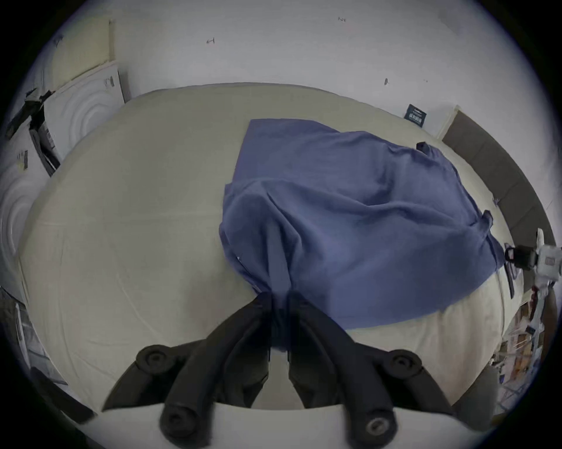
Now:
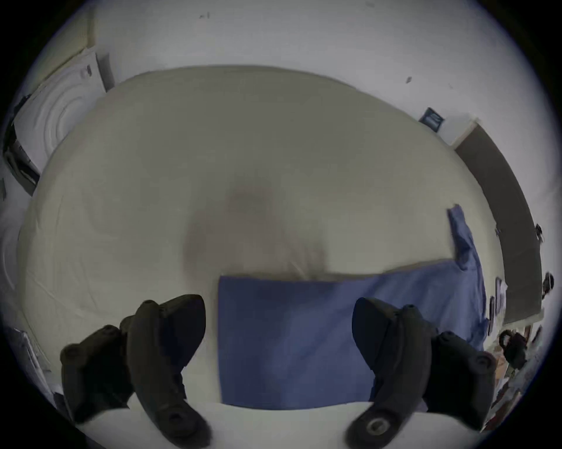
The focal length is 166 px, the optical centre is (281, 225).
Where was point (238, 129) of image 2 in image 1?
[237, 112]
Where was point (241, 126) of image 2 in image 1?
[239, 111]
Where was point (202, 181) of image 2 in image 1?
[211, 132]
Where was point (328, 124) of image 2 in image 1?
[305, 111]
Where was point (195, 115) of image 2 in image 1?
[207, 108]
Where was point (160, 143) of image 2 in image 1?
[181, 121]
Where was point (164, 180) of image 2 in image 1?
[184, 134]
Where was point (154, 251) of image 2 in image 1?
[170, 162]
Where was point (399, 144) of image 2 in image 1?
[369, 124]
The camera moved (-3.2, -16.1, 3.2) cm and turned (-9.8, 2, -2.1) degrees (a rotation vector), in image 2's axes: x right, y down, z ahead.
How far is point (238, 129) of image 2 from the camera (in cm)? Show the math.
Same point in image 1: (237, 112)
Lens distortion: too large to triangulate
Depth ≈ 23.8 cm
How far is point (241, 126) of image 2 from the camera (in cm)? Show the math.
Same point in image 1: (239, 111)
Lens distortion: too large to triangulate
Depth ≈ 24.3 cm
